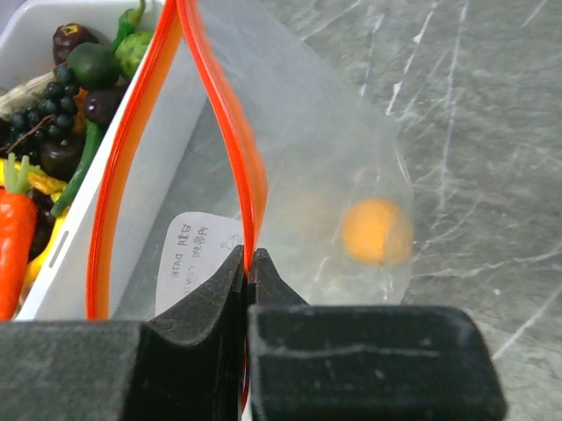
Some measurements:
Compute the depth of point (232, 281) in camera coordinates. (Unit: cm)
11.1 cm

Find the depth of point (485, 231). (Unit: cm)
37.7 cm

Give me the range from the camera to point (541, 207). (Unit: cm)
36.9 cm

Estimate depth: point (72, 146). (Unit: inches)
18.1 in

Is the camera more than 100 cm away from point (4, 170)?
no

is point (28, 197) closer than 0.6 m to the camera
yes

